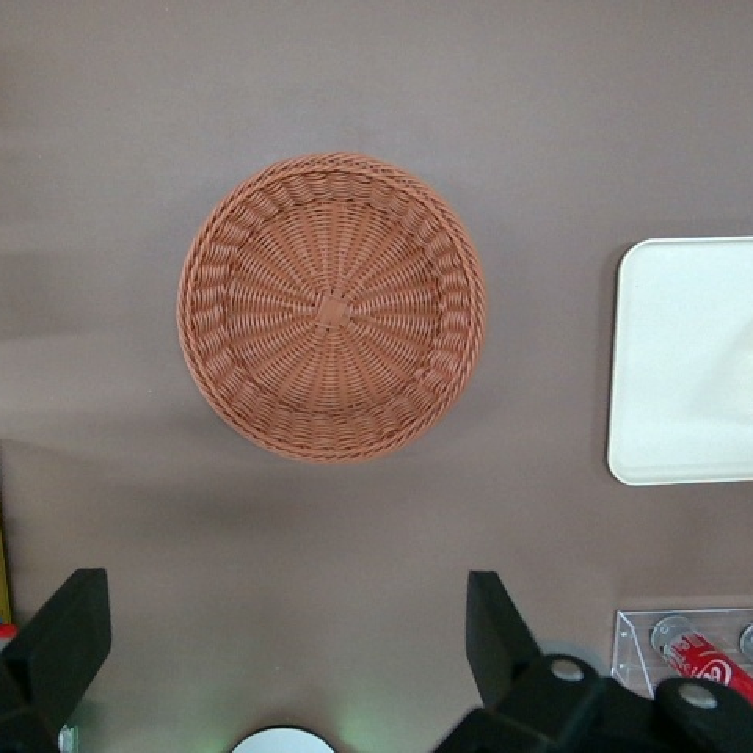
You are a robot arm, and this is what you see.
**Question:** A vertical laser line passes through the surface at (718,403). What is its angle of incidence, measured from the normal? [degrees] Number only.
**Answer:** 0

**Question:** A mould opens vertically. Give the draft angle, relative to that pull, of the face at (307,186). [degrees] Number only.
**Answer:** 32

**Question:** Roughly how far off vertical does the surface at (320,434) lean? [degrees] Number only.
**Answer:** 41

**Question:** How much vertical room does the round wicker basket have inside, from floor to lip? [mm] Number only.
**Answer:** 46

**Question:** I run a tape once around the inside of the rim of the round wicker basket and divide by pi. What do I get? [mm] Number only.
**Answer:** 275

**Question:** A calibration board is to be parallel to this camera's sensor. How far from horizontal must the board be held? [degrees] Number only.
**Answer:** 11

